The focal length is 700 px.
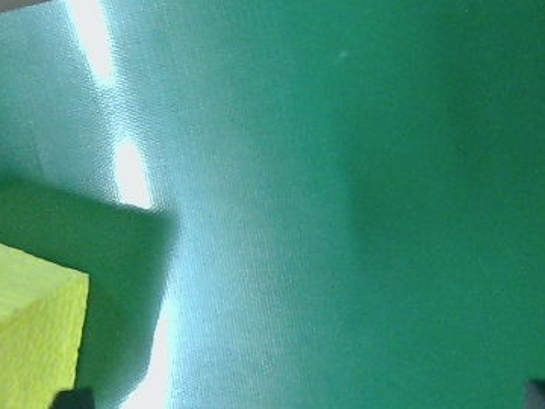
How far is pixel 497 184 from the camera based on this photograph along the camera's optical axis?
0.17 m

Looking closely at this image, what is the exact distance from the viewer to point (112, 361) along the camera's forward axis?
221 mm

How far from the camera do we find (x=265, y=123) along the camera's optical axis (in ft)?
0.62

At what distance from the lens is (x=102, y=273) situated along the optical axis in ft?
0.71

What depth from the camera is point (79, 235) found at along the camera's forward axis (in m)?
0.22

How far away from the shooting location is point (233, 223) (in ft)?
0.65

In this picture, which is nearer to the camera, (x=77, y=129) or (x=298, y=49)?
(x=298, y=49)

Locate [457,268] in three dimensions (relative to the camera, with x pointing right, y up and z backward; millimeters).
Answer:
(47, -16, -182)

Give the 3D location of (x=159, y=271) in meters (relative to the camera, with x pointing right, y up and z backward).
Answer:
(-0.034, -0.020, -0.210)

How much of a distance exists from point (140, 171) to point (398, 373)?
9.2cm

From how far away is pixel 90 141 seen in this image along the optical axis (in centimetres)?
20.9

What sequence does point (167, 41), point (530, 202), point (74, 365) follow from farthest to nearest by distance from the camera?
point (74, 365), point (167, 41), point (530, 202)

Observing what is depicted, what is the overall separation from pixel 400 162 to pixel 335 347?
0.179ft

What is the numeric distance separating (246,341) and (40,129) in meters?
0.09

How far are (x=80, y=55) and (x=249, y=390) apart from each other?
0.11 m

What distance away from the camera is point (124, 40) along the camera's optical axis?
19.8cm

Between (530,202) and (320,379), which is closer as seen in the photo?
(530,202)

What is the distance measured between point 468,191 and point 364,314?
0.04 m

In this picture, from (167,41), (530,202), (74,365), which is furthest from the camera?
(74,365)

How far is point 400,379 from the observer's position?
7.58 inches

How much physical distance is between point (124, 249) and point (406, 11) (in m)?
0.11

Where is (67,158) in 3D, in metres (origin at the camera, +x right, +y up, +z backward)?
(-0.063, 0.014, -0.213)
